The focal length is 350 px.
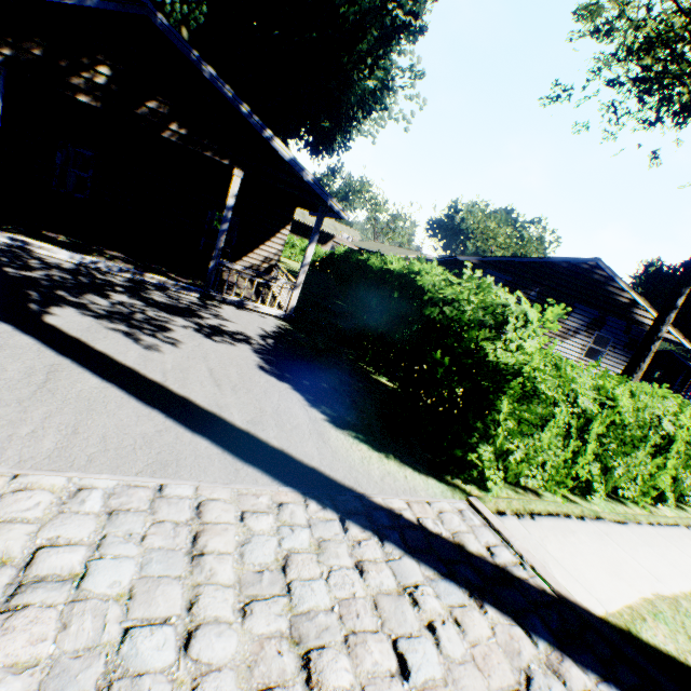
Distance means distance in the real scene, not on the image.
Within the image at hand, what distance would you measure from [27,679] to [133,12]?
10.5m

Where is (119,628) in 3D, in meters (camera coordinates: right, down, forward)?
(-1.36, 1.70, 2.08)

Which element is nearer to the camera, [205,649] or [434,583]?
[205,649]

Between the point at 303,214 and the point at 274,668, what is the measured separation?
48044mm

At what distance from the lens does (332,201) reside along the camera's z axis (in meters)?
9.66

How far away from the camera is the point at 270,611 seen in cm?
248

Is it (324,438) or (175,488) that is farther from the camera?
(324,438)

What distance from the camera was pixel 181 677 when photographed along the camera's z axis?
77.3 inches

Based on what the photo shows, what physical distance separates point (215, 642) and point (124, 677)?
49cm

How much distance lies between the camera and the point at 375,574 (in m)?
3.12

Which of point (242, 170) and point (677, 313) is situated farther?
point (677, 313)

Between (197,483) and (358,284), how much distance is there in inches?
489

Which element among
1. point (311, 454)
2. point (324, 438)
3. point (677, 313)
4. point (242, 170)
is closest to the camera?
point (311, 454)

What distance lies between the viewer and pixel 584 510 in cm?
579

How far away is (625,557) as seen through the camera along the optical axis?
4.84 meters

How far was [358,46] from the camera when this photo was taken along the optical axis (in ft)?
51.1

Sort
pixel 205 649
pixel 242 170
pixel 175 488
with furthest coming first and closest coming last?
1. pixel 242 170
2. pixel 175 488
3. pixel 205 649

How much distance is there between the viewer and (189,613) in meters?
2.29

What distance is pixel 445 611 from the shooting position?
9.87 ft

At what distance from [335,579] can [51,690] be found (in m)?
1.85

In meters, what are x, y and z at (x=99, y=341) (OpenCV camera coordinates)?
(-3.82, -0.06, 5.38)

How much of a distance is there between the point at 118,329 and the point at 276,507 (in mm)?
4539

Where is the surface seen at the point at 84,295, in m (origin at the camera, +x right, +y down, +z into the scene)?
(-5.22, -1.01, 6.92)
